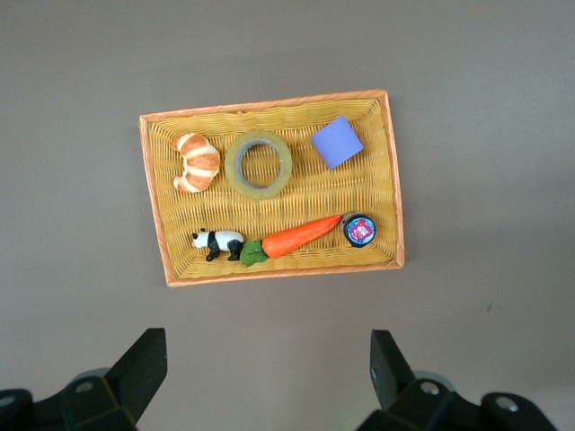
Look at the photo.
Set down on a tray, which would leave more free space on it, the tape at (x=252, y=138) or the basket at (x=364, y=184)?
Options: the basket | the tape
the tape
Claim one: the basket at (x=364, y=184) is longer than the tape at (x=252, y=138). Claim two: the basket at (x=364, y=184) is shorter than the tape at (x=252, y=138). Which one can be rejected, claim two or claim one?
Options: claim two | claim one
claim two
